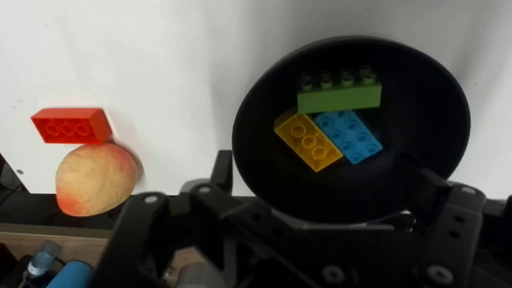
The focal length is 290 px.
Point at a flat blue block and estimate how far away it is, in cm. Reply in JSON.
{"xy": [350, 136], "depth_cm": 25.1}
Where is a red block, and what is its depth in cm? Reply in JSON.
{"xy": [72, 126], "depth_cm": 29.4}
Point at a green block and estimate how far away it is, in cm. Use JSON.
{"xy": [340, 98], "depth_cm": 21.7}
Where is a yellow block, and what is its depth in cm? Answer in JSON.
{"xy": [308, 141], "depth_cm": 26.0}
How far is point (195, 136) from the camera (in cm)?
31.0
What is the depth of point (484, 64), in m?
0.237
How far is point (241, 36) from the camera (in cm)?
24.3
